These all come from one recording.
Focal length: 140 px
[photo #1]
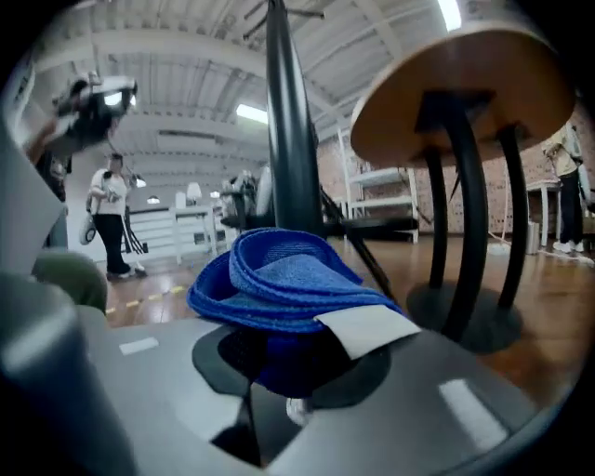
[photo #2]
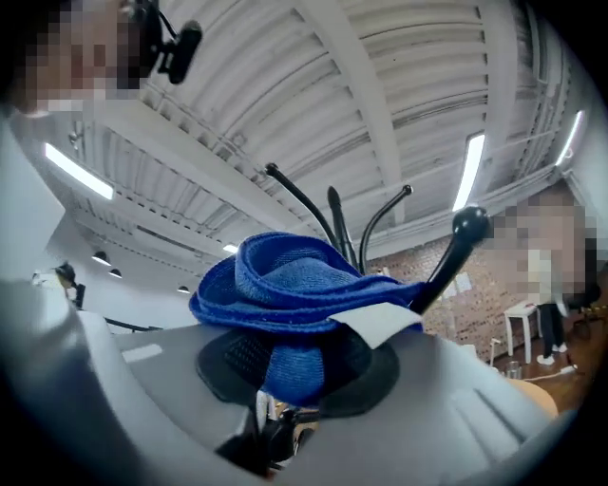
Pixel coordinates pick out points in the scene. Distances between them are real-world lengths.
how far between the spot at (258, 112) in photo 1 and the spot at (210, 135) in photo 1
It comes to 1.53 meters.
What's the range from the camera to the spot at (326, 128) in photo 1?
Depth: 2.64 meters.
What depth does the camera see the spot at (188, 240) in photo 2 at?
2.37 meters from the camera.
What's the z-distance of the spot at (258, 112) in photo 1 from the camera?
Maybe 1.86 meters.
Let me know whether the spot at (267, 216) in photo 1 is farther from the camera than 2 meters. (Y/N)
N
